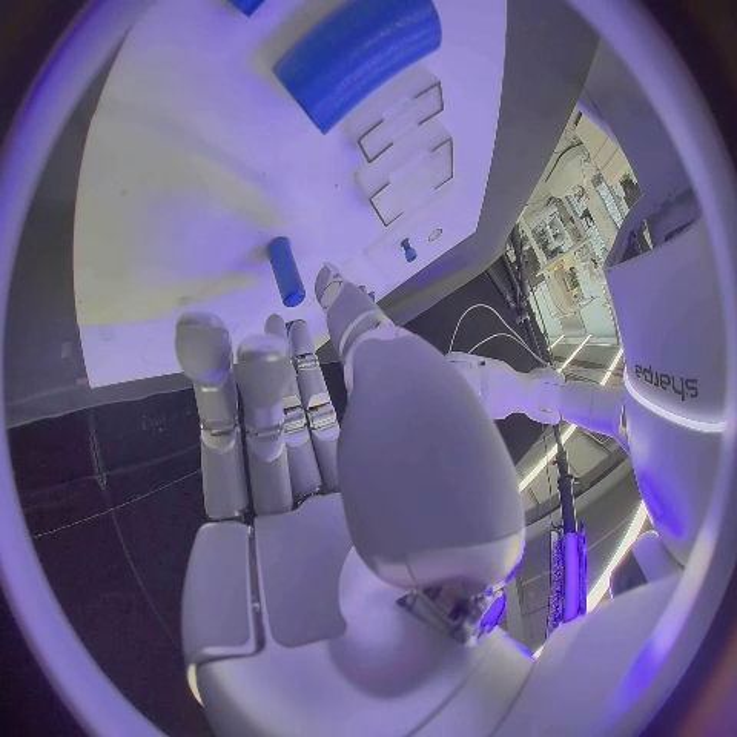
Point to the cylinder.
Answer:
(356, 59)

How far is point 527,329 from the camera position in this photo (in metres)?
0.631

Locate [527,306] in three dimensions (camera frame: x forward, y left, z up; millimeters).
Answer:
(629, -632, 188)

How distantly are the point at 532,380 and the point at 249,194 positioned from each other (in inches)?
23.35

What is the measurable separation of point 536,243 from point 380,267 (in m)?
3.251

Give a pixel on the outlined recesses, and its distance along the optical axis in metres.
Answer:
(412, 180), 0.128 metres

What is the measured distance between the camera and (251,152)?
76 millimetres

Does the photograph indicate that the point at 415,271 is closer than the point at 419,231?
No

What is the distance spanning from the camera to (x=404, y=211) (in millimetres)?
152

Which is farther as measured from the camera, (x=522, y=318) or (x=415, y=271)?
(x=522, y=318)

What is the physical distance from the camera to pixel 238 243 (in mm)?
122

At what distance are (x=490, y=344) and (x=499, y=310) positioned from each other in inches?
4.39

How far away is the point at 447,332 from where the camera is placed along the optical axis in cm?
73.0

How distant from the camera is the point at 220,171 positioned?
0.244ft

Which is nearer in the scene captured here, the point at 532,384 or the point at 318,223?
the point at 318,223

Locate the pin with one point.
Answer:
(286, 272)

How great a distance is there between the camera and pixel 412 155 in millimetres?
111

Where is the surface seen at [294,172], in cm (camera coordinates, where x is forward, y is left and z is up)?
(10.0, 4.1, 9.4)

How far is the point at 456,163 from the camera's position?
14.2cm
